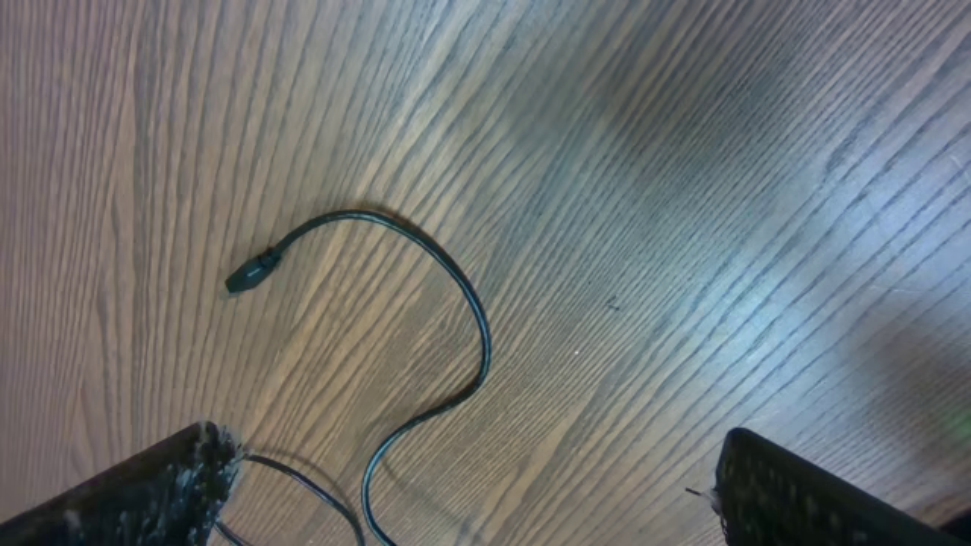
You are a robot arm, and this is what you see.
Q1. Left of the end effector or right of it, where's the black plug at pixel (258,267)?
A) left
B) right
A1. A) left

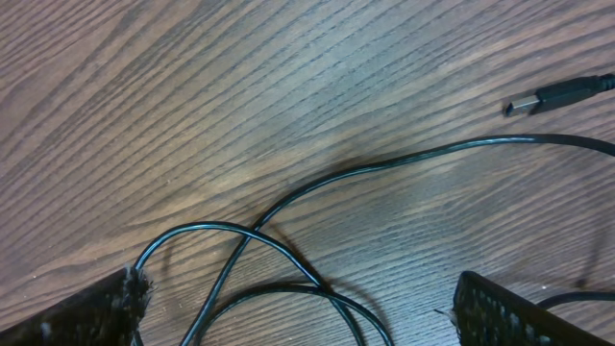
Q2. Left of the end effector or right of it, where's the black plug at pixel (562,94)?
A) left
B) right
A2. B) right

